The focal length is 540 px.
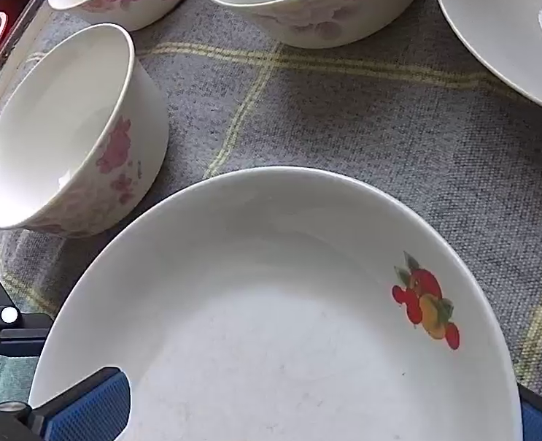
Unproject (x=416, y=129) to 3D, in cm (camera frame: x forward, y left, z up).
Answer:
(19.7, -5.4, 3.4)

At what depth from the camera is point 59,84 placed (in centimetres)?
26.6

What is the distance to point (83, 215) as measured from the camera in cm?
22.0

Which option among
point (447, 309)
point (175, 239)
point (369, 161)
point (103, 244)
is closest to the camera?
point (447, 309)

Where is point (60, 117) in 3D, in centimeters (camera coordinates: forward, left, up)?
(27.3, 11.3, 5.5)

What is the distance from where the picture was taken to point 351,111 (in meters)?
0.22

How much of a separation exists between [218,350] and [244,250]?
0.111 feet

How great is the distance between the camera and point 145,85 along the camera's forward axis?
224 millimetres

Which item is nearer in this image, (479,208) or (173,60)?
(479,208)

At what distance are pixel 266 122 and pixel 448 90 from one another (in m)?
0.08

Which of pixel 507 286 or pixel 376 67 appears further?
pixel 376 67

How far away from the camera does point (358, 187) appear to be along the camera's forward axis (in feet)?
0.47

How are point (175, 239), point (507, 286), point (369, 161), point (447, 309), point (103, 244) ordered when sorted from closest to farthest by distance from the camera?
point (447, 309) → point (507, 286) → point (175, 239) → point (369, 161) → point (103, 244)

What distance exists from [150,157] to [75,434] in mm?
149

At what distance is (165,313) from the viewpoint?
18.4cm

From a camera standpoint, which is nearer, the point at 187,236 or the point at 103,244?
the point at 187,236

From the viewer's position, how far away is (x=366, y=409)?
0.14 metres

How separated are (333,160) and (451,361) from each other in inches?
4.12

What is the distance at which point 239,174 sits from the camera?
0.16m

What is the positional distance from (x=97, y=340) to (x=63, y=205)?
58mm

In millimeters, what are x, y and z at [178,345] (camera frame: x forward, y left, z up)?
(181, 32, -42)

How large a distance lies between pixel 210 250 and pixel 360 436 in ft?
0.25

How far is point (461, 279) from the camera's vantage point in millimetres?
122
